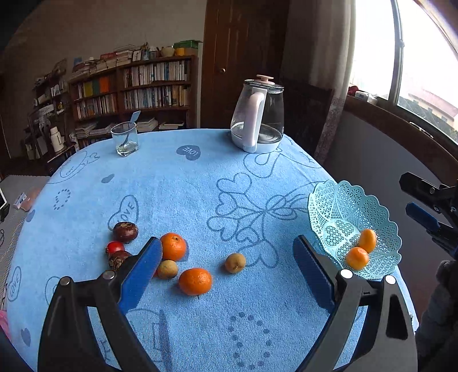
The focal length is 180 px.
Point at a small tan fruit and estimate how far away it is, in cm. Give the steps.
Location: (235, 262)
Opposite edges: (223, 263), (246, 263)
Size in the image = 246 - 223 = 23 px
True size: about 2.8 cm
Depth = focal length * true size / size in the image = 180 * 2.8 / 23 = 21.9 cm
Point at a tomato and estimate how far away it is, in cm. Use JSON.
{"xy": [115, 246], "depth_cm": 19.9}
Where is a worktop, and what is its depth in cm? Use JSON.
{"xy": [200, 183], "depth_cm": 34.6}
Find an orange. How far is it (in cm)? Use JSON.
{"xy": [195, 281], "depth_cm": 17.3}
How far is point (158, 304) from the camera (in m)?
0.17
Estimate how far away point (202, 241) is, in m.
0.25
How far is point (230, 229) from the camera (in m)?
0.27
